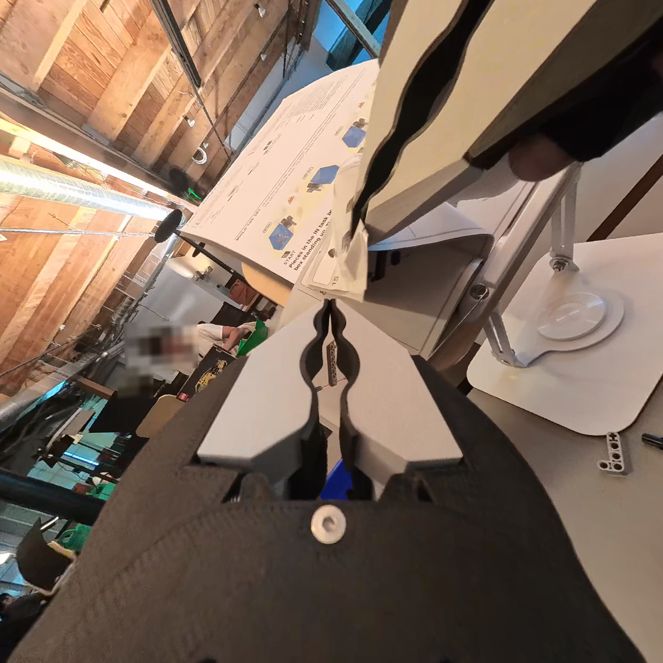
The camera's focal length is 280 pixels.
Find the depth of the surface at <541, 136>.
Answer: roughly 3.3 inches
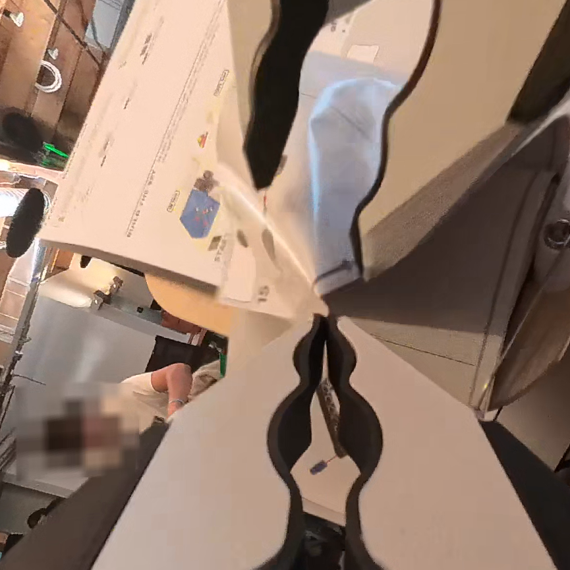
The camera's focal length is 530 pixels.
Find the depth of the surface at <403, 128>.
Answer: roughly 4.3 inches
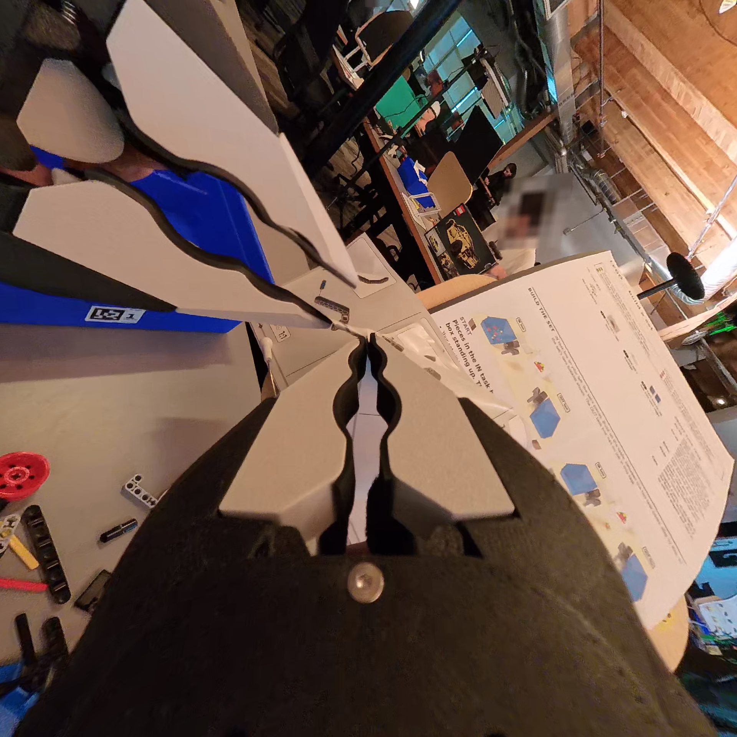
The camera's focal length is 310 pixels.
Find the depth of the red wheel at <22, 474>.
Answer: roughly 8.7 inches
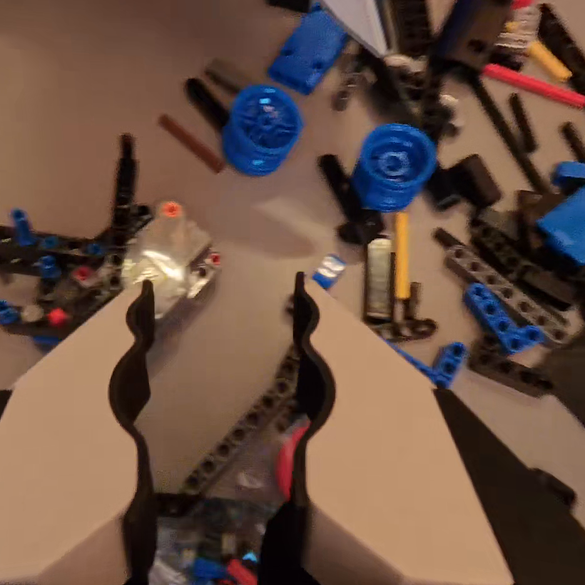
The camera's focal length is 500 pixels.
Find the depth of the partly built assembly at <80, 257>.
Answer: roughly 6.9 inches
